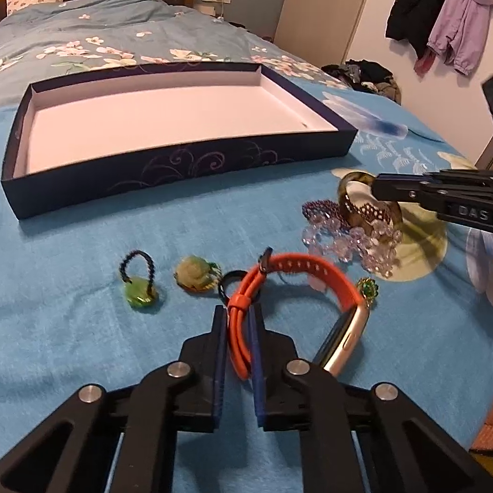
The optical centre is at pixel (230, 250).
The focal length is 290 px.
What is the position of the green-yellow pendant expressed in the camera frame? Axes: x right, y down, z forward. Answer in millimeters. Answer: [-20, 17, 142]
so where's the small green charm relative to the camera? x, y, z please, in millimeters, axes x right, y down, z forward. Answer: [79, 29, 158]
What is the position of the orange watch in millimeters, measured from the camera along the axes x right, y down, z forward? Answer: [33, 15, 149]
